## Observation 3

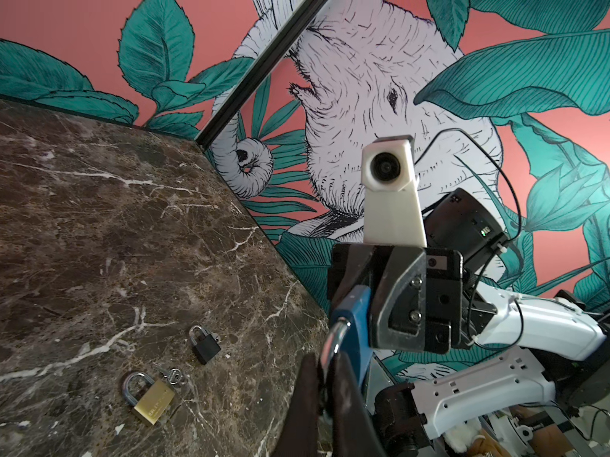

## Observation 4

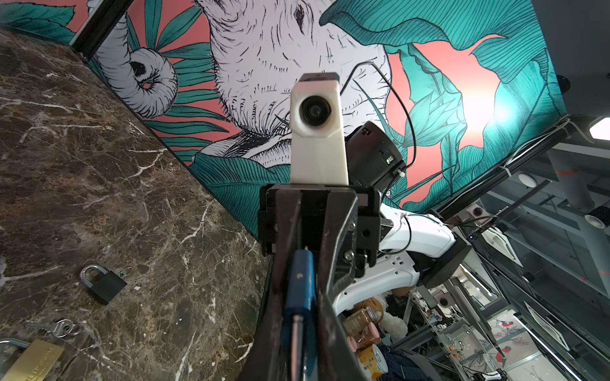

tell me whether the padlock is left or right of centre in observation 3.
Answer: Left.
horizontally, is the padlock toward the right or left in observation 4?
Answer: Left.
